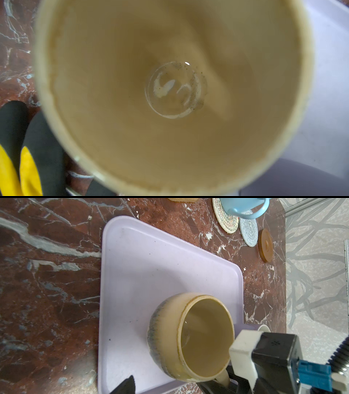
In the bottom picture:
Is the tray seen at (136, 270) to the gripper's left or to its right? left
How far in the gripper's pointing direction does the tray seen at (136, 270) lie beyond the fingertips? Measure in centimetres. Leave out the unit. 12.7
